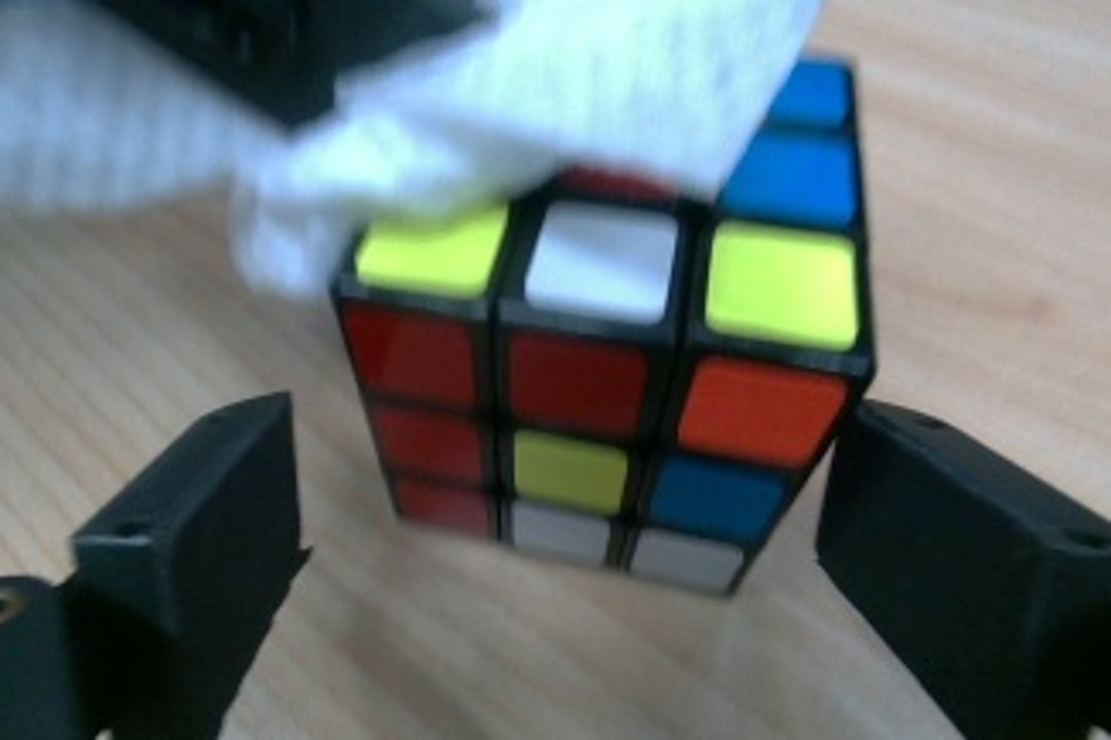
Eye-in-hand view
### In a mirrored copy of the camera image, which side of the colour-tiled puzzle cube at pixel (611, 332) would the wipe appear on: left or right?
right

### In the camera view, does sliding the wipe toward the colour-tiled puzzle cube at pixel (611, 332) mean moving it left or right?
right

